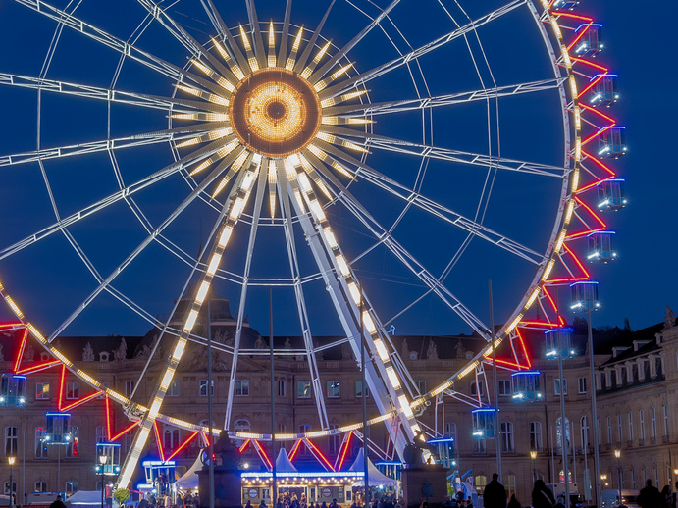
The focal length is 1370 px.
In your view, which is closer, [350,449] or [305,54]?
[305,54]

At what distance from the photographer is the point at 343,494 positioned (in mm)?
56827

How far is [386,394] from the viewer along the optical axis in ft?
148

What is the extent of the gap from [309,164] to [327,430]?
960 centimetres

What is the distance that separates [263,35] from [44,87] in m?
6.52

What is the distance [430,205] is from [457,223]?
974mm

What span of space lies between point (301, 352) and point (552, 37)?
1225cm

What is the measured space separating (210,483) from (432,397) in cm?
1078

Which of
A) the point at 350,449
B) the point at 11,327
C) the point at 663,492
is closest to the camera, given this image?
the point at 11,327

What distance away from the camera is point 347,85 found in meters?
40.3

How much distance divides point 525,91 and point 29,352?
1765cm

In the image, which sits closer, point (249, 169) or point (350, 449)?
point (249, 169)

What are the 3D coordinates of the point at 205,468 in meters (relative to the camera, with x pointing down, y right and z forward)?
(8.06, -5.04, 51.72)

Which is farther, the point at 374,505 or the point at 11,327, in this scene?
the point at 374,505

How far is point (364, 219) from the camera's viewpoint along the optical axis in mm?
41057

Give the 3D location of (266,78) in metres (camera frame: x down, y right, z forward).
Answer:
(-5.06, -2.09, 39.30)

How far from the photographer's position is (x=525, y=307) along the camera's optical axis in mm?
42033

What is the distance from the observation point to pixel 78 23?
38917mm

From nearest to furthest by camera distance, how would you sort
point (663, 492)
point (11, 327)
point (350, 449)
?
point (11, 327) → point (663, 492) → point (350, 449)

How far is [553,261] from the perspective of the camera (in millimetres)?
41624

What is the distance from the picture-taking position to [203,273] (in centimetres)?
4078

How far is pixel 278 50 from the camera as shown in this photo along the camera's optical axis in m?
39.5

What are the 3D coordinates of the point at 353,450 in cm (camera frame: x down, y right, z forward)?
(794, 56, 5605)
